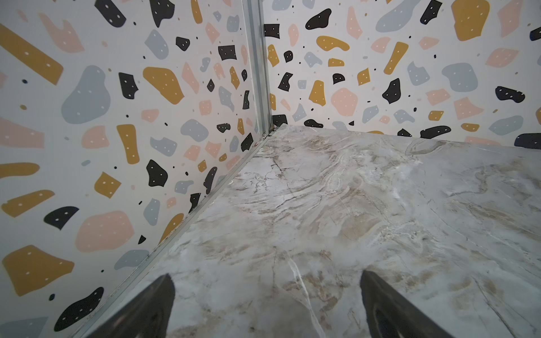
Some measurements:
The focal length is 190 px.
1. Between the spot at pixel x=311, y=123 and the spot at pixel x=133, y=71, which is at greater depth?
spot at pixel x=311, y=123
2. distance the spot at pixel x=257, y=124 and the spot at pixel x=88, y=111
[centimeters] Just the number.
35.9
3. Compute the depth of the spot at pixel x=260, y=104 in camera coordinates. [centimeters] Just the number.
49.7
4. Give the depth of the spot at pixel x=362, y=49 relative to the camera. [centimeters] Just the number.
37.0
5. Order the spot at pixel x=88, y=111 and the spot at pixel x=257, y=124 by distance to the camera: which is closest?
spot at pixel x=88, y=111
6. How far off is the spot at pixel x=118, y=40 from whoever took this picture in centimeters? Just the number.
22.4
